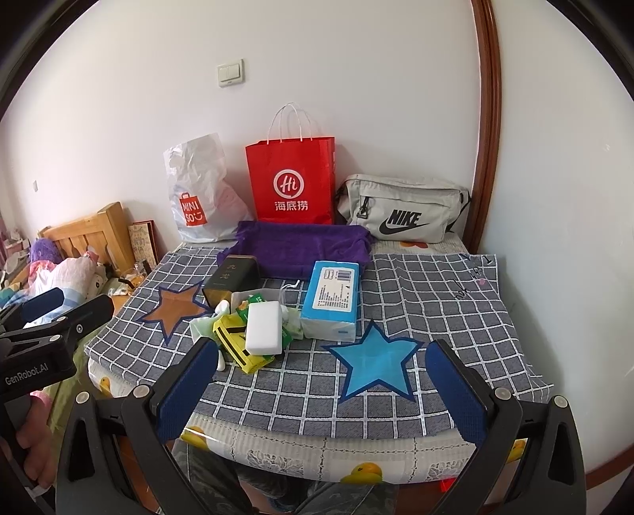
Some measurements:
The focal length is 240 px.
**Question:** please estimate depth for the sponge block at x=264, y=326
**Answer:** around 0.353 meters

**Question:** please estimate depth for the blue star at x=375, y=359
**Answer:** around 0.370 meters

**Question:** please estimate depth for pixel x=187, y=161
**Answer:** around 0.529 meters

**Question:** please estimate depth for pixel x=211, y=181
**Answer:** around 0.577 meters

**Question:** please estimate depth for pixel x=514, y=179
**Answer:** around 0.499 meters

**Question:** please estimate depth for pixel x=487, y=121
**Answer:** around 0.523 meters

